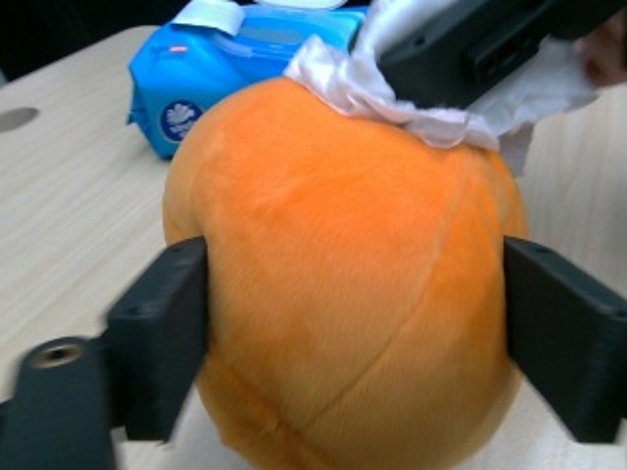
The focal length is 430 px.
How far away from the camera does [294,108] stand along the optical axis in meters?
0.11

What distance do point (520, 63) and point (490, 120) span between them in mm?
16

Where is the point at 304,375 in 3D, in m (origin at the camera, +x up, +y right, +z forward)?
(-0.024, -0.001, 0.072)

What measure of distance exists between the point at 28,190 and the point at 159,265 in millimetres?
281

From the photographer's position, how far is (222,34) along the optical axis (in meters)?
0.28

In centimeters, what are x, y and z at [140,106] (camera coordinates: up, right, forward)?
(8.6, -11.5, 28.3)

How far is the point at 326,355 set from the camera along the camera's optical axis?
0.234 ft

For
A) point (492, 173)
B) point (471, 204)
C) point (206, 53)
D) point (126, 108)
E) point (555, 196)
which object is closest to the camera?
point (471, 204)

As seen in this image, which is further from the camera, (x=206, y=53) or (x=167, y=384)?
(x=206, y=53)

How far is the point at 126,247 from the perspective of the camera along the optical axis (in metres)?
0.24

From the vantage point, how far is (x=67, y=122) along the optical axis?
0.37m

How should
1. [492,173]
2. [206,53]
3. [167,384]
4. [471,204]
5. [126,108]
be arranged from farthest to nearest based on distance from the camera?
1. [126,108]
2. [206,53]
3. [492,173]
4. [471,204]
5. [167,384]

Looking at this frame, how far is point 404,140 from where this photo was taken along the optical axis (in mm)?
104

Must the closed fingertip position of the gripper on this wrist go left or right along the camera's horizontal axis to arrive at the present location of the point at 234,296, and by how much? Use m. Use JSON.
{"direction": "left", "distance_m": 0.025}

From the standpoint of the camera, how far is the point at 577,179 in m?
0.25

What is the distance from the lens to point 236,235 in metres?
0.08

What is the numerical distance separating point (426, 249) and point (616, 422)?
40mm

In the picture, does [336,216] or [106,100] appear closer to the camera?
[336,216]

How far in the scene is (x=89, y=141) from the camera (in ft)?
1.12

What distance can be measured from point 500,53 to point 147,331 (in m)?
0.10

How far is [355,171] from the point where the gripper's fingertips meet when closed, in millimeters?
34

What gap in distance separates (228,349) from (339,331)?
0.02 metres

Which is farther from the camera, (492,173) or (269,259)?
(492,173)

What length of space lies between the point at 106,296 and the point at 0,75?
195.3 cm

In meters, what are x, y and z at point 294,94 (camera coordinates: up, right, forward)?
(0.037, -0.005, 0.111)

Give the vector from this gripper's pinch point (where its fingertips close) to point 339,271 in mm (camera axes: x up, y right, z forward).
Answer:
(1, -6, -39)

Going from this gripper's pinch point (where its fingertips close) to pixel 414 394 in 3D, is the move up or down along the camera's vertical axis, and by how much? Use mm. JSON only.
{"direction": "down", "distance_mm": 19}
